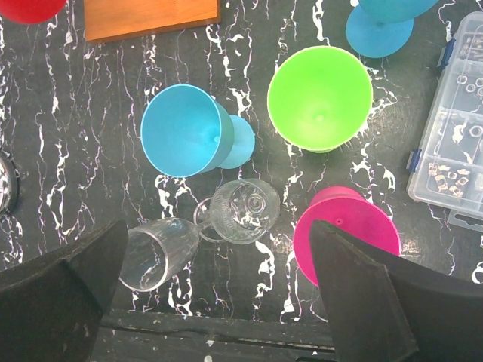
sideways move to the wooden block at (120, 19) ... left by 5 in
